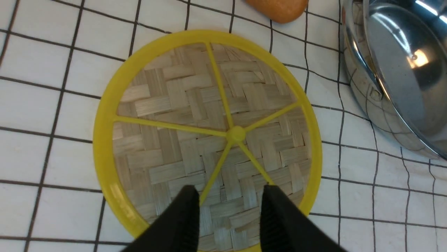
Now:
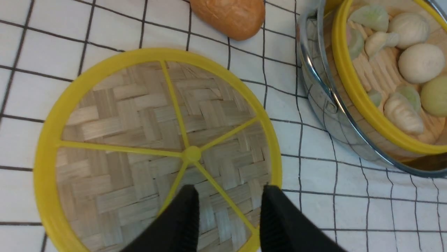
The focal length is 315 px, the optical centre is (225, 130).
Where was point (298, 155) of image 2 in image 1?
[338, 143]
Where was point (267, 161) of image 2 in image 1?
[307, 145]
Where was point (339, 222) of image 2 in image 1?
[378, 213]
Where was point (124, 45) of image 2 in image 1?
[171, 26]
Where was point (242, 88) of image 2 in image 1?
[284, 72]
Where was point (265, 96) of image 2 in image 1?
[306, 81]
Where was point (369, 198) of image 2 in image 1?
[410, 191]
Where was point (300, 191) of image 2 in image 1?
[339, 180]
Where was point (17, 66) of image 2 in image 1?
[75, 45]
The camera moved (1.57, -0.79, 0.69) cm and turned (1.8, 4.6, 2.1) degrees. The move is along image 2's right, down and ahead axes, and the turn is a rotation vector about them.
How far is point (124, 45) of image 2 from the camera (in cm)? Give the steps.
Match in image 1: (171, 26)
Lens distortion: small
With the camera's turn undone = (171, 26) rotated by (-1.8, -4.6, -2.1) degrees = (142, 38)
Parallax in x = 142 - 124 = 18 px
Pixels from centre = 142 - 225 = -83 px
Depth = (focal length * move right - pixels from centre * move ahead) / parallax = (315 * 1.57 - (-83) * 0.69) / 18 = (494.55 - (-57.27)) / 18 = 551.82 / 18 = 30.7 cm
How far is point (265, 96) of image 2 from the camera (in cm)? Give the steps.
Match in image 1: (306, 81)
Lens distortion: small
With the camera's turn undone = (306, 81) rotated by (-1.8, -4.6, -2.1) degrees = (278, 89)
Parallax in x = 278 - 265 = 13 px
Pixels from centre = 278 - 225 = 53 px
Depth = (focal length * move right - pixels from centre * move ahead) / parallax = (315 * 1.57 - 53 * 0.69) / 13 = (494.55 - 36.57) / 13 = 457.98 / 13 = 35.2 cm
